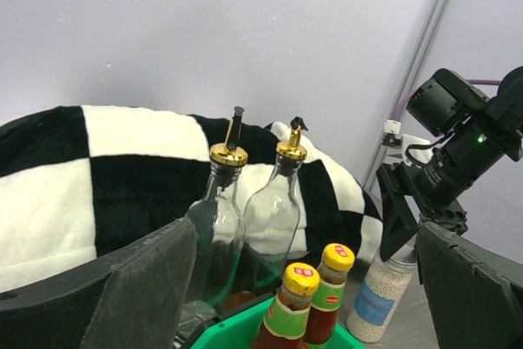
Input: The jar at (x=389, y=273), left or right of the fingertips, and how much? Answer in cm. Just the number. Count left as positive.
Output: -10.7
Input: What's the camera depth reading for the jar at (x=389, y=273)? Answer in cm. Just the number.
Output: 50.3
